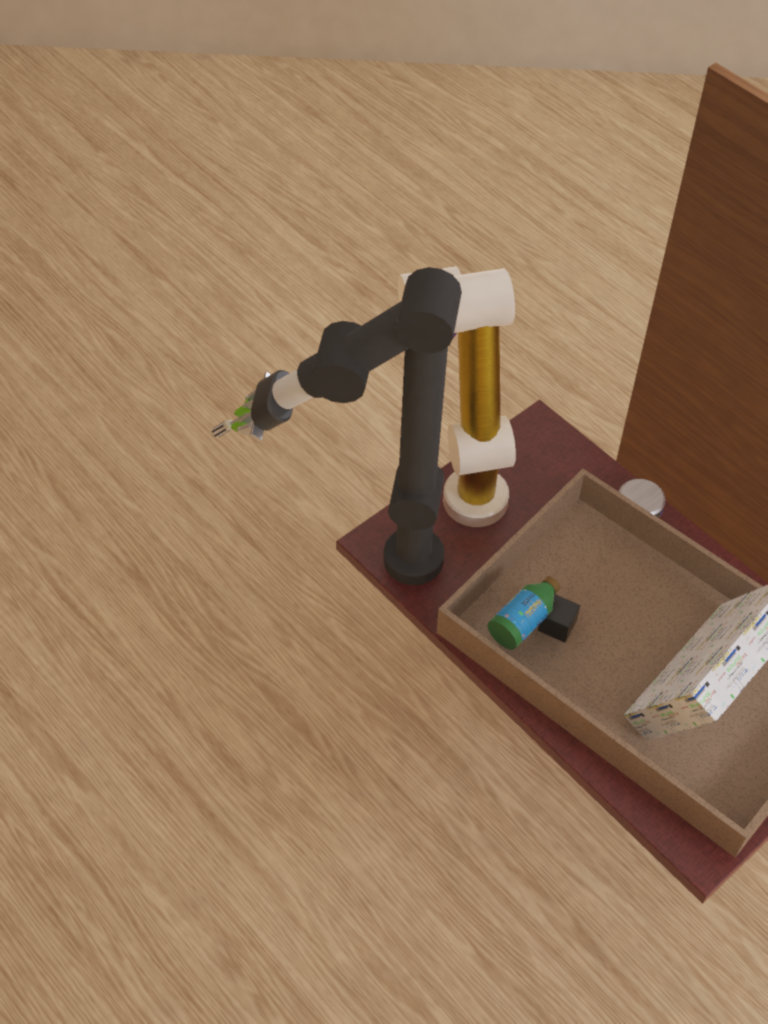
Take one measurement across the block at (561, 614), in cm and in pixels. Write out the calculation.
Actual span ≈ 6.8 cm
Edges: (551, 636), (569, 600)
Span in pixels = √((569 - 551)² + (636 - 600)²) = 40 px
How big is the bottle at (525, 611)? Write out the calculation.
Actual span ≈ 14.7 cm
Edges: (496, 641), (556, 580)
Span in pixels = √((556 - 496)² + (641 - 580)²) = 86 px
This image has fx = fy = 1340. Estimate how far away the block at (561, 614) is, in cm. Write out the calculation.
Distance = focal length × actual span / span in pixels = 1340 × 6.8 / 40 = 227.8 cm
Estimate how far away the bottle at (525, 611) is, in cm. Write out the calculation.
Distance = focal length × actual span / span in pixels = 1340 × 14.7 / 86 = 229.0 cm
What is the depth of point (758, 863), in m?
2.767
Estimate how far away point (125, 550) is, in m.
3.224
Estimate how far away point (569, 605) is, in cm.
225.2
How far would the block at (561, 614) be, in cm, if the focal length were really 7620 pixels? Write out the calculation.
Distance = focal length × actual span / span in pixels = 7620 × 6.8 / 40 = 1295.4 cm
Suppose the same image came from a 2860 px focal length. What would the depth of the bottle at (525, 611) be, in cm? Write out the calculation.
Distance = focal length × actual span / span in pixels = 2860 × 14.7 / 86 = 488.9 cm
